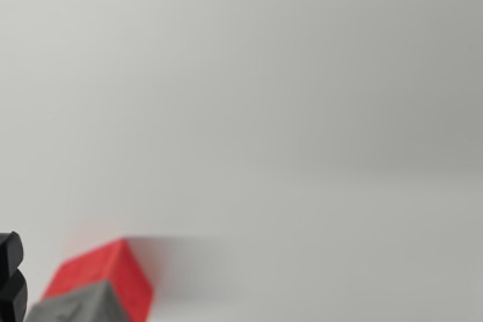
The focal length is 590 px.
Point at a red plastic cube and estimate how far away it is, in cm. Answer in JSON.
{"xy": [112, 277], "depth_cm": 39.6}
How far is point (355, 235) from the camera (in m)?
0.445
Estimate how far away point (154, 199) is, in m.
0.433
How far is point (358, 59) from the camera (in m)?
0.408
